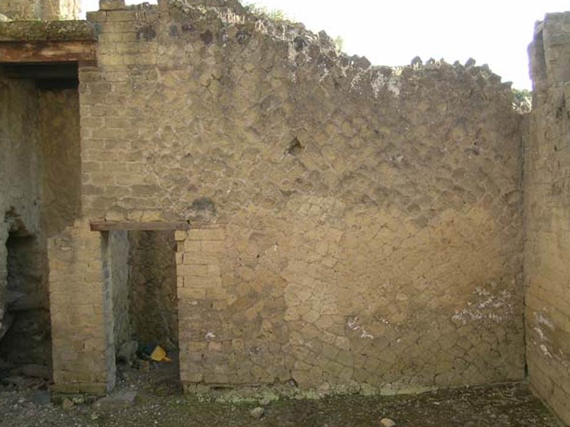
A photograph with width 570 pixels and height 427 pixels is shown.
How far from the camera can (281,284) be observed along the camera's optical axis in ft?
21.5

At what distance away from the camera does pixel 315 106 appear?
645 centimetres

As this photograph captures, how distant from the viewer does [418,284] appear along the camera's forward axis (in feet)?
21.5

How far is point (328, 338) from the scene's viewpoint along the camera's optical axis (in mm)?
6570

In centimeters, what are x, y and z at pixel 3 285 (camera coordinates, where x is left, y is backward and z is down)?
(330, -727, 85)

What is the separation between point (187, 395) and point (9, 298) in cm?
269

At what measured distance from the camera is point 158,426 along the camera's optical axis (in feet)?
20.0

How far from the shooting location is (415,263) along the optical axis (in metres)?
6.53

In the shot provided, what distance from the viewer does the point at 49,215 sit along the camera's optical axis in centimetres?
828

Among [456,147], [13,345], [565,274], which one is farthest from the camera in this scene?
[13,345]

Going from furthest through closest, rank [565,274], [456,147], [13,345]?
[13,345] → [456,147] → [565,274]

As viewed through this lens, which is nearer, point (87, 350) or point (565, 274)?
point (565, 274)

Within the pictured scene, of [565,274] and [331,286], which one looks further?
[331,286]

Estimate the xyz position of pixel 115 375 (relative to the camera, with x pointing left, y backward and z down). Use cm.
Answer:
(194, -708, 186)

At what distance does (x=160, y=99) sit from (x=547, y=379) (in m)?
4.82

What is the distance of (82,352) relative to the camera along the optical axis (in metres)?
6.74

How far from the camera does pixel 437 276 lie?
655cm

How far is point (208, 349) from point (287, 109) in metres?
2.70

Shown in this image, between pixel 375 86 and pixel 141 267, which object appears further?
pixel 141 267

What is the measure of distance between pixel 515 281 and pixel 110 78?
4.84m

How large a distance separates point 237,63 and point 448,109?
89.3 inches

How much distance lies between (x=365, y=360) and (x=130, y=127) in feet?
11.6

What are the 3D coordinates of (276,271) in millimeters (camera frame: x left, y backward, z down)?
(92, -6562, 623)
